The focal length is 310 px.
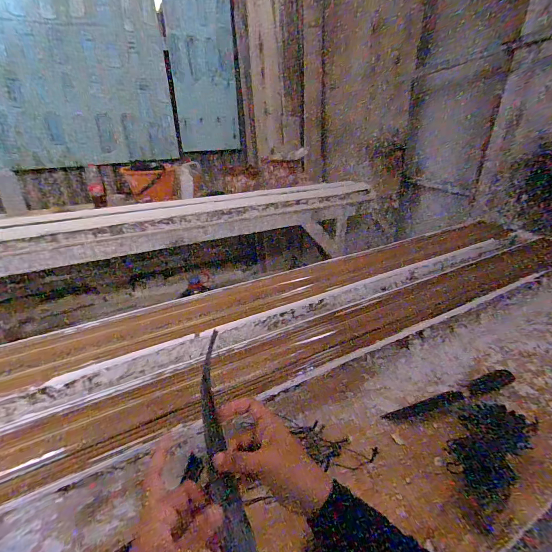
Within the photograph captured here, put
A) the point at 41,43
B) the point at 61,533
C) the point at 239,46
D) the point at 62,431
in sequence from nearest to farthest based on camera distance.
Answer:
the point at 61,533 < the point at 62,431 < the point at 41,43 < the point at 239,46

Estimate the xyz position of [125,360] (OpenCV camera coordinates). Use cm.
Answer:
(-27.1, 15.3, 56.6)

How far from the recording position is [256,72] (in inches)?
91.17

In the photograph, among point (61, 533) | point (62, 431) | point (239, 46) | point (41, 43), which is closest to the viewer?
point (61, 533)

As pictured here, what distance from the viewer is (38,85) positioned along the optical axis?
6.130 ft

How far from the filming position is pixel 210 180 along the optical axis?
6.250 ft

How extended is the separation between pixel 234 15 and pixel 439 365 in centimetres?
266.1

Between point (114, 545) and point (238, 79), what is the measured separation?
2.656 m

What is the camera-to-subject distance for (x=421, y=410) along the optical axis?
20.11 inches

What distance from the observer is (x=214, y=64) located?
7.578 ft

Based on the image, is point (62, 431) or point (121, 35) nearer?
point (62, 431)

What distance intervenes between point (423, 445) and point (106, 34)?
8.513ft

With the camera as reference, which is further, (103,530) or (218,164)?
(218,164)

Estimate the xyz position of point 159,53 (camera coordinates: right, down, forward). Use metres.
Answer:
(-0.790, -1.506, 2.127)

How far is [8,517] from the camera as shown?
0.369 m

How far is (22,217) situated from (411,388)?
1834 millimetres

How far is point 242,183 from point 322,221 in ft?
1.754

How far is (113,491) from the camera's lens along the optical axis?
404 millimetres

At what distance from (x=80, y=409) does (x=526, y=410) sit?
69.7cm

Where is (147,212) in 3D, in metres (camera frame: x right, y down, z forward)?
(-0.571, -0.283, 1.399)

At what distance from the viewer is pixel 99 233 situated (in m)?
1.306

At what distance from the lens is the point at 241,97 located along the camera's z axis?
7.821ft

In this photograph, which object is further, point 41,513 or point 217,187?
point 217,187
